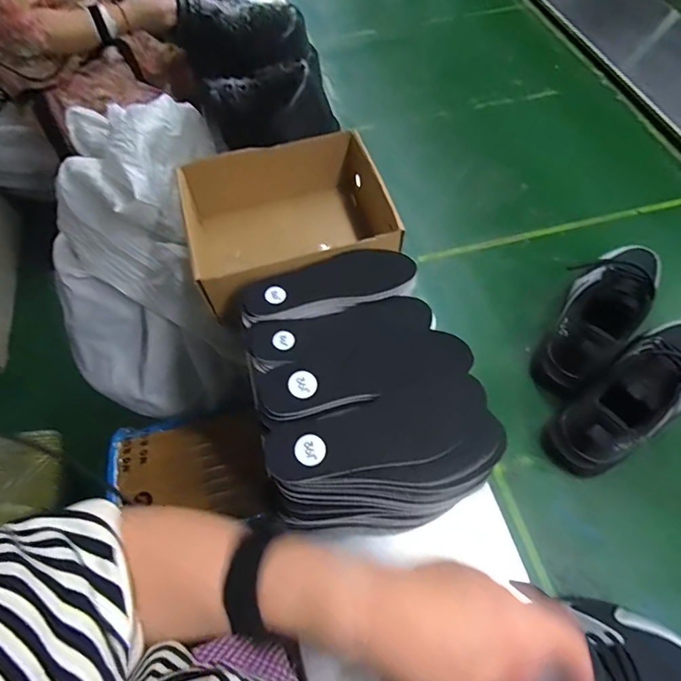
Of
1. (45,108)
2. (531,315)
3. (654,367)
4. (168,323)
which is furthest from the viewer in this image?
(45,108)

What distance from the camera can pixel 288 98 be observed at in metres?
0.619

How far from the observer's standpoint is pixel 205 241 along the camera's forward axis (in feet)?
2.132

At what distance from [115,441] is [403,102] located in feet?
2.693

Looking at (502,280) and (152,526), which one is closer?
(152,526)

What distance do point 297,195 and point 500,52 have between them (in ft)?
1.991

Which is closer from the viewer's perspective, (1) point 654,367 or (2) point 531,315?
(1) point 654,367

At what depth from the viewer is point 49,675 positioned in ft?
0.533

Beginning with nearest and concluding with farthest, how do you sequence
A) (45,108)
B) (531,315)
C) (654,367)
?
1. (654,367)
2. (531,315)
3. (45,108)

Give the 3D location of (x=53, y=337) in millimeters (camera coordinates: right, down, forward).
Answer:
(-839, -9, 1305)

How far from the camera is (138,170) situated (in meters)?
0.660

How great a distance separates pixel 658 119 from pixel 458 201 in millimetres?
401

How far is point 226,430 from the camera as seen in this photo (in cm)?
79.6

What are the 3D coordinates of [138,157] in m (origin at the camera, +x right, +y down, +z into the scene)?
(-0.299, -0.272, 0.660)

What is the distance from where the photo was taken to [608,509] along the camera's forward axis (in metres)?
0.502

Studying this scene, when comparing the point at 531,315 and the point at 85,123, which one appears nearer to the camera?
the point at 531,315

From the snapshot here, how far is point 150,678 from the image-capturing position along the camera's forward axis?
0.338 meters

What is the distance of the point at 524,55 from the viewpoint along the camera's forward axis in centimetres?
92.7

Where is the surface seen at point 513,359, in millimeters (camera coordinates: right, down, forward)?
(232, 25, 597)

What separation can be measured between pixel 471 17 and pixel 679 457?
1.053 metres

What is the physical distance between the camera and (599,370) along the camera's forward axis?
19.14 inches

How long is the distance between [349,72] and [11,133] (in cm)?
120.2

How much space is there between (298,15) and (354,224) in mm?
307
